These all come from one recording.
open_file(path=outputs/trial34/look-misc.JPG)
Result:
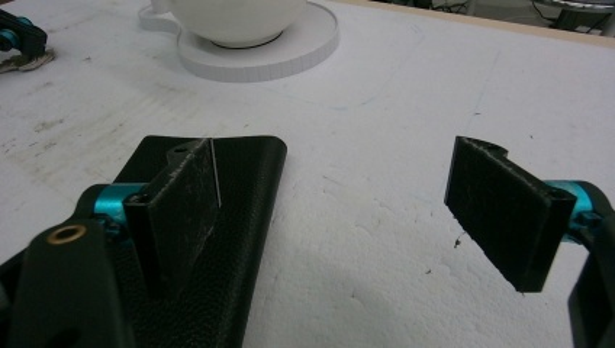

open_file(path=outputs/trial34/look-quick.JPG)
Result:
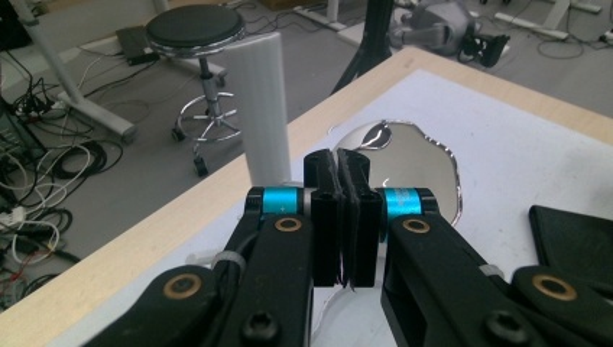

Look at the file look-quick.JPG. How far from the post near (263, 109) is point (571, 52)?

2.579 m.

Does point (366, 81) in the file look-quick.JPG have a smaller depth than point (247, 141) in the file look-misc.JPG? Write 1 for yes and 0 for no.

0

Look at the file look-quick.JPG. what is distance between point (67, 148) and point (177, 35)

0.803 m.

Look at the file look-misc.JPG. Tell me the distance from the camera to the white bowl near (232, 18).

0.256 m.

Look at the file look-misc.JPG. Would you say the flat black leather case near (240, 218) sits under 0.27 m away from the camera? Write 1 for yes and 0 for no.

1

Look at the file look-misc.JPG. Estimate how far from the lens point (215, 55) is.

0.292 m.

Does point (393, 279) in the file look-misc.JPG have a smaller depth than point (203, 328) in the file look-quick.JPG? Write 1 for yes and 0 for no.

0

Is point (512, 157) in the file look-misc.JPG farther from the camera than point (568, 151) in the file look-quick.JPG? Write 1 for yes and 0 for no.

0

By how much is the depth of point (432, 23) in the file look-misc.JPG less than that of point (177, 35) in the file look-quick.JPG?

0.608 m.

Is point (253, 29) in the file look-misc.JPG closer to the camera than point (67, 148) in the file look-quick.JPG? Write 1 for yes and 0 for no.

1

